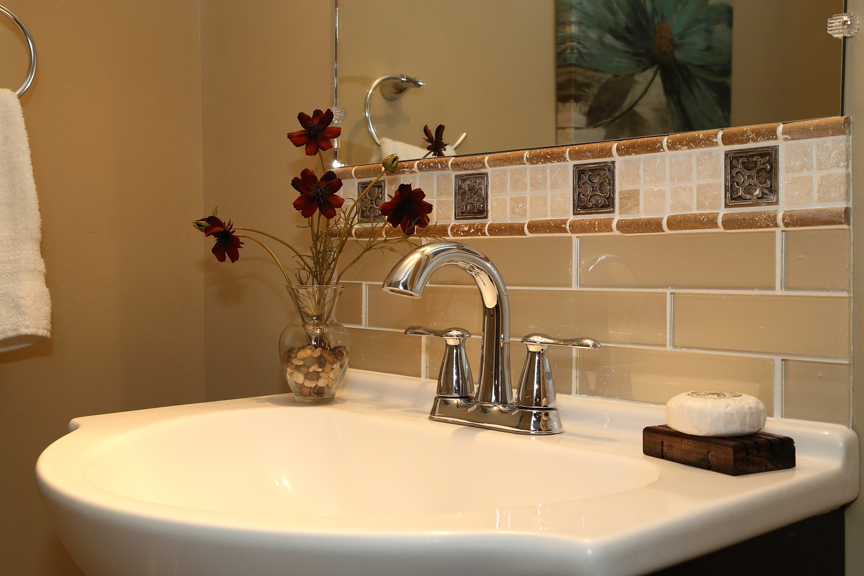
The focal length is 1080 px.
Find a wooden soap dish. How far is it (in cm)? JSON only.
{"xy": [722, 450], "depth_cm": 93.2}
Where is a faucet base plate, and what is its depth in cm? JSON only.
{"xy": [495, 416], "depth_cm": 111.6}
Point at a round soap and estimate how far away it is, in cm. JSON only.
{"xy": [715, 413], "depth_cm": 94.4}
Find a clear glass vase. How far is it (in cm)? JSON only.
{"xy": [314, 345], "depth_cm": 124.3}
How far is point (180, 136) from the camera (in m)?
1.62
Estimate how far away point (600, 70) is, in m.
1.16
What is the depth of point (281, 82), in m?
1.51
